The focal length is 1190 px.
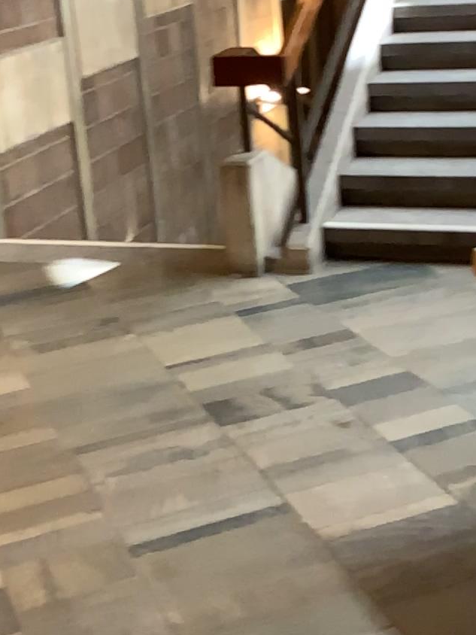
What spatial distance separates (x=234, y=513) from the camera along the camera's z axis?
3.25 meters

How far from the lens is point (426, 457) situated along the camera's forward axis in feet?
11.3

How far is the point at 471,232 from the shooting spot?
16.1 ft

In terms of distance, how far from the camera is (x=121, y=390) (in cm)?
406

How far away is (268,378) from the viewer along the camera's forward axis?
4053mm

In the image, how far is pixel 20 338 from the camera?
14.9 ft

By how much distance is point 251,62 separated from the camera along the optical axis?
4888 millimetres

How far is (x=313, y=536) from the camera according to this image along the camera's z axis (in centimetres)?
311

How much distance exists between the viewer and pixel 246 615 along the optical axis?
2.82 m
